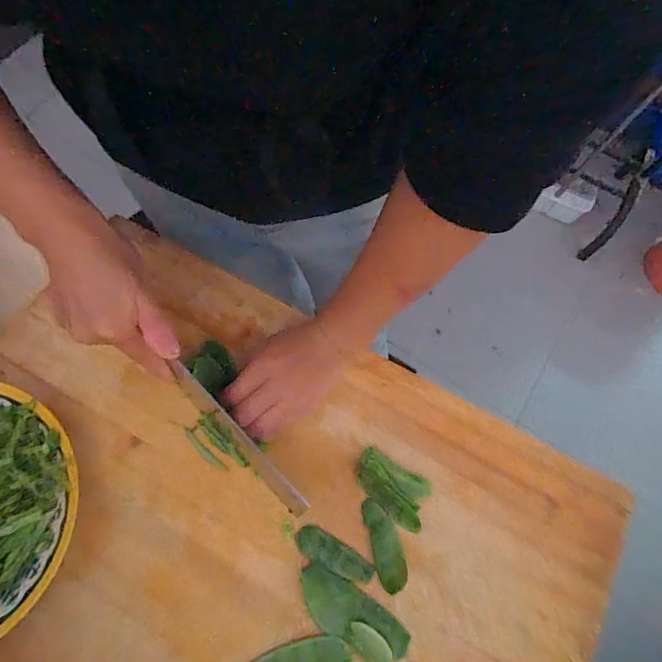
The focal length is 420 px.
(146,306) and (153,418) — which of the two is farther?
(153,418)

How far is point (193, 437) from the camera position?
0.367 m

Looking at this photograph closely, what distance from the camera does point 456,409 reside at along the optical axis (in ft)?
1.282

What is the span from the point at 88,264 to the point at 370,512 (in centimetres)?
28.8

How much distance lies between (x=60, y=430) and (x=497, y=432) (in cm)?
36.6

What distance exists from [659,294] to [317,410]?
1391 millimetres

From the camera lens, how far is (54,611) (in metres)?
0.319

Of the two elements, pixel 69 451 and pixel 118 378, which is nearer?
pixel 69 451

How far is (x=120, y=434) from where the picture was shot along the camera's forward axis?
0.365 m

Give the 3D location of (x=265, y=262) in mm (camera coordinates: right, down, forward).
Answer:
(-74, -77, 479)

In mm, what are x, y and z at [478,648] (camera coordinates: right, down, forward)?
(112, 240, 321)

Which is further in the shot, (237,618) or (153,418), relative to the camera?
(153,418)

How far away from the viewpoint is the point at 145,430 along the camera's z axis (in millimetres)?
369

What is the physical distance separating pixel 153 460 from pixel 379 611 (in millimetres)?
219

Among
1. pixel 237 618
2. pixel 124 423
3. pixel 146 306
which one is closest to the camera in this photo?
pixel 146 306

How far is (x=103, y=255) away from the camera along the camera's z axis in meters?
0.291

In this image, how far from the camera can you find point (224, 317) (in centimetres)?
40.7

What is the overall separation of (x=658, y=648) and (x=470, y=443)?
1271 millimetres

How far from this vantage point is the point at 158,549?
34.0 cm

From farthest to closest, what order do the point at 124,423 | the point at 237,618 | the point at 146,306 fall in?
the point at 124,423 > the point at 237,618 > the point at 146,306

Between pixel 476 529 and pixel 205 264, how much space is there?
13.60 inches

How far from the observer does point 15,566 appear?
301 millimetres

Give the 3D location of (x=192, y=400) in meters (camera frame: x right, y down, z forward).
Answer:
(-0.123, 0.062, 0.375)
